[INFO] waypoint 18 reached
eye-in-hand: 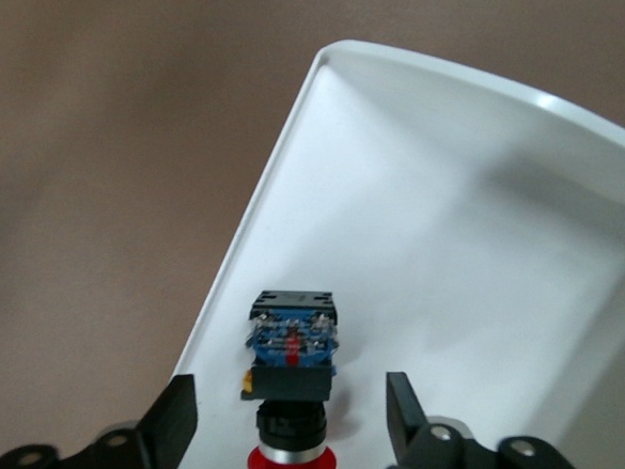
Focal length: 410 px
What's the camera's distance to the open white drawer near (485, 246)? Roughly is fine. roughly 7 inches
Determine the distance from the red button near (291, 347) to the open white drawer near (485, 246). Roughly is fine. roughly 4 inches
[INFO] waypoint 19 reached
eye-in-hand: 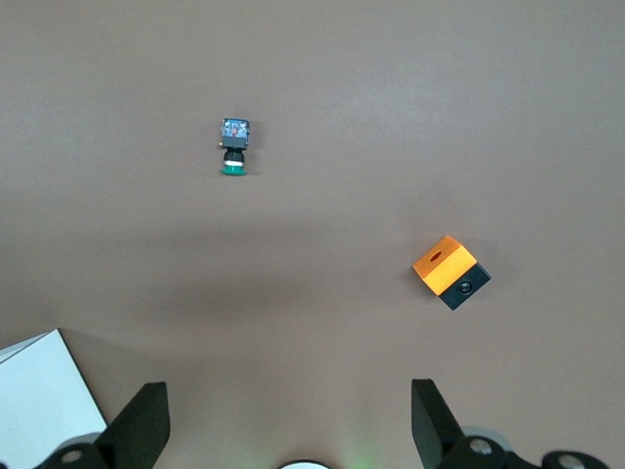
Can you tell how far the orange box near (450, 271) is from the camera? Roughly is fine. roughly 22 inches
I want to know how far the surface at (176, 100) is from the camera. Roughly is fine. roughly 24 inches
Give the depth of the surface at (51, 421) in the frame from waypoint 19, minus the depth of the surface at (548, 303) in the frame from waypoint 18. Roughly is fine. 16 inches
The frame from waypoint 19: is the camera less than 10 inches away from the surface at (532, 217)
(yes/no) no
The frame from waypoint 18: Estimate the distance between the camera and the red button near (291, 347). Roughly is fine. roughly 7 inches
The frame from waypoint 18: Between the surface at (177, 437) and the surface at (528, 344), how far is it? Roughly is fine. roughly 6 inches
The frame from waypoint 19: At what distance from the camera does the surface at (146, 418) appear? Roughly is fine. roughly 5 inches
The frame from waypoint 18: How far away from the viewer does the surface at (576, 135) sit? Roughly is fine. roughly 5 inches
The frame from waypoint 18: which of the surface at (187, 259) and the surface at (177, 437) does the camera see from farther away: the surface at (187, 259)
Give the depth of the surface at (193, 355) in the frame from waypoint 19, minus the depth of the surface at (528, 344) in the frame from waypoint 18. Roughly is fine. 19 inches
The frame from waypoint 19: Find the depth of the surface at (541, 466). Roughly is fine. roughly 4 inches
